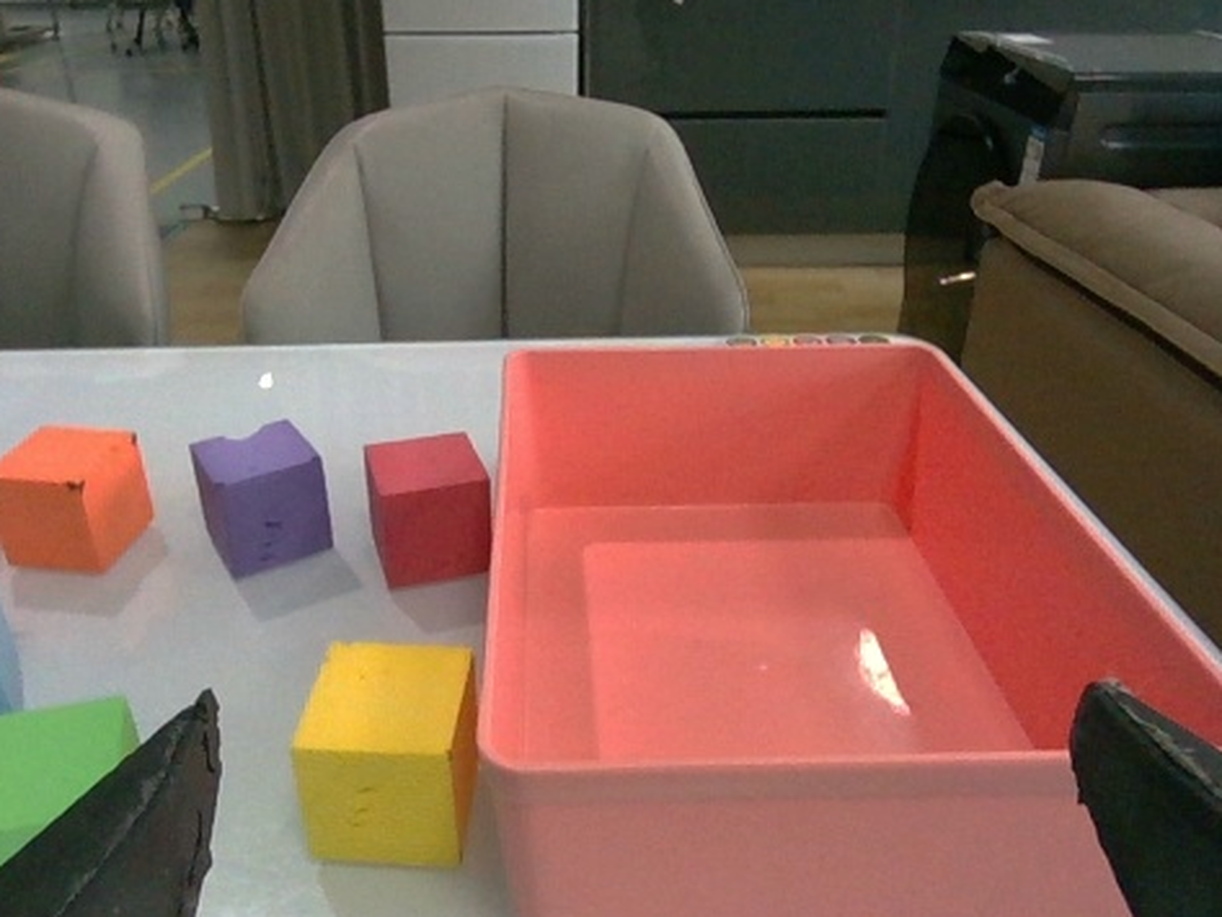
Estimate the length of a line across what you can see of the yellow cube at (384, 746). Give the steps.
Actual span ≈ 8.5 cm
Endpoints: (384, 644), (384, 864)
Span in the image = 864 - 644 = 220 px
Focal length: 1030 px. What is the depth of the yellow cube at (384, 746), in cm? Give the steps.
Depth = focal length * actual span / span in the image = 1030 * 8.5 / 220 = 39.8 cm
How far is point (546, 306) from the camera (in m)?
1.076
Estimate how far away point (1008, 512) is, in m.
0.478
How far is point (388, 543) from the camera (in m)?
0.552
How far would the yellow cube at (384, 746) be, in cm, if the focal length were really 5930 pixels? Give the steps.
Depth = focal length * actual span / span in the image = 5930 * 8.5 / 220 = 229.1 cm
